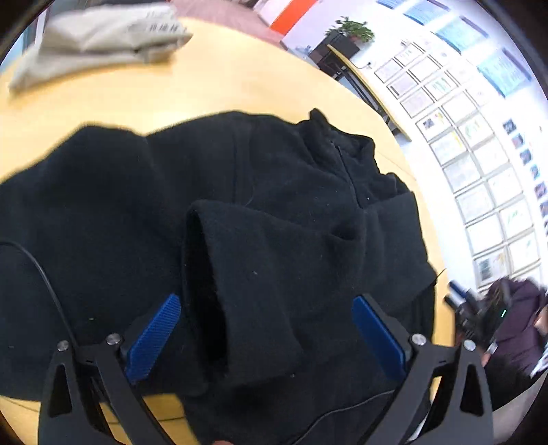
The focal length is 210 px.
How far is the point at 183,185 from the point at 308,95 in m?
0.40

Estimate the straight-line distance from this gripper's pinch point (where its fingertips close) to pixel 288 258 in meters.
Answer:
0.04

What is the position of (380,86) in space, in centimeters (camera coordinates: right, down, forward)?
(131.3, -166.8, 164.7)

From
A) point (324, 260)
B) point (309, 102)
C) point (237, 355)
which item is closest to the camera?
point (237, 355)

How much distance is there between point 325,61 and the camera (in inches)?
74.12

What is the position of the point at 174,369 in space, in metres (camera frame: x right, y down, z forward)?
(-0.062, 0.094, 0.114)

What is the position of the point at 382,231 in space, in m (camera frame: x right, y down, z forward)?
(0.169, -0.004, 0.264)

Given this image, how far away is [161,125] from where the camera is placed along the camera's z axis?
0.616ft

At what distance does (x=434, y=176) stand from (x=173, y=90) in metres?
1.94

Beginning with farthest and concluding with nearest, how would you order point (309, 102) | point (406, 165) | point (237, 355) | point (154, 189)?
point (406, 165) > point (309, 102) > point (154, 189) > point (237, 355)

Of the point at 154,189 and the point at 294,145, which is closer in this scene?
the point at 154,189

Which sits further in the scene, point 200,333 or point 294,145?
point 294,145

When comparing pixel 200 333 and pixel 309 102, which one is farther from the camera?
pixel 309 102

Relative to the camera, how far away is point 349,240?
0.21 meters

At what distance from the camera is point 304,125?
26.8 cm

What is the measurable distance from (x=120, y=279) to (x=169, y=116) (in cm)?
18.4

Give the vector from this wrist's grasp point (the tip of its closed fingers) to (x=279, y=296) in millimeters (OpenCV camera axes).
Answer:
(11, 9, 11)

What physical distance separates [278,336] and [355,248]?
0.13m

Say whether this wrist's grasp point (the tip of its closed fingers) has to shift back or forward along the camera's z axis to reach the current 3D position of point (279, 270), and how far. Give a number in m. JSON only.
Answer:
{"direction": "forward", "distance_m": 0.025}

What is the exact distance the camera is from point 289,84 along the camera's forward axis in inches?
14.81

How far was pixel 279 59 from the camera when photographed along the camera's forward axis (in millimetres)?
428

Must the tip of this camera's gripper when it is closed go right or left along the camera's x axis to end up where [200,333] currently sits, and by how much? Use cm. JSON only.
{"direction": "left", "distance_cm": 4.5}

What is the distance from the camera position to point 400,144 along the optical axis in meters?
1.57

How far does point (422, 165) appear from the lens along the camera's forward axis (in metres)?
1.39

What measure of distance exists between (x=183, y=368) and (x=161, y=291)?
2.32 inches

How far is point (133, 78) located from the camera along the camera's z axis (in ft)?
0.60

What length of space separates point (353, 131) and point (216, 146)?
0.41m
